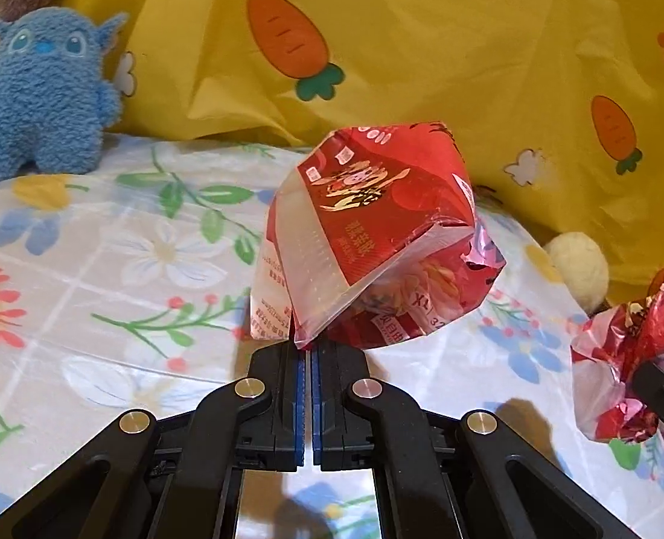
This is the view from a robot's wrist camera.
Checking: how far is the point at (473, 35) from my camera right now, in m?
Its depth is about 0.330 m.

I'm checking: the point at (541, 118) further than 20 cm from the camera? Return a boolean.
True

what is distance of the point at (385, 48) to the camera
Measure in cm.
Somewhere near 38.2 cm.

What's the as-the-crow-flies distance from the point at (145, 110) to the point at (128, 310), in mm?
Somewhere around 261 mm.

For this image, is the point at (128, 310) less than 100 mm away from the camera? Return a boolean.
False

